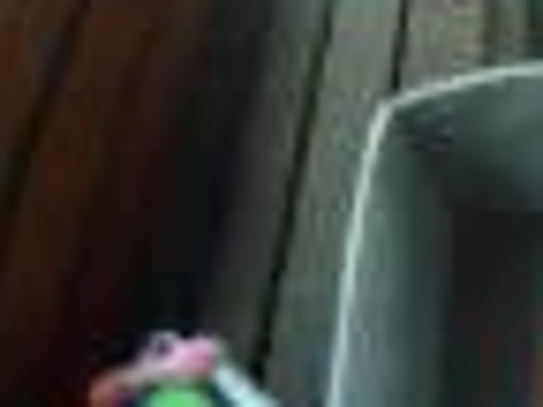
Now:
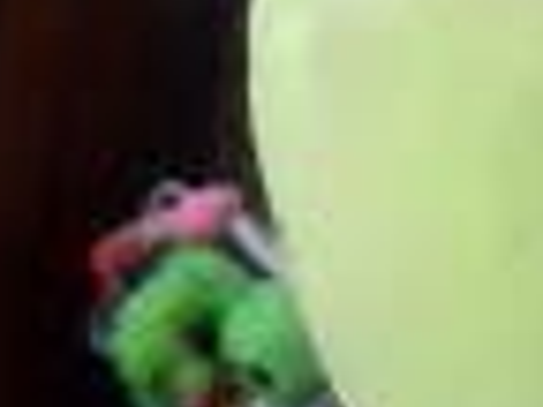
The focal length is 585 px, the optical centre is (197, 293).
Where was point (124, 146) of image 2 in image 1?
[127, 301]
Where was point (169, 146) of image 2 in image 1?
[168, 303]
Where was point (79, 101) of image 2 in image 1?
[93, 253]
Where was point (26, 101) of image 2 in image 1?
[47, 248]
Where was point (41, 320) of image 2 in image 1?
out of view
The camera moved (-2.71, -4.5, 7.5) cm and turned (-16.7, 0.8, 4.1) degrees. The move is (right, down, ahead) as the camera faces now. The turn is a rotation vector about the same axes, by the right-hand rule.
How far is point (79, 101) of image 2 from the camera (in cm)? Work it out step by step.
Same point in image 1: (93, 253)
Lens distortion: too large to triangulate
Depth ≈ 88.5 cm
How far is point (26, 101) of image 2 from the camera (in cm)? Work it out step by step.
Same point in image 1: (47, 248)
Lens distortion: too large to triangulate
Depth ≈ 82.5 cm
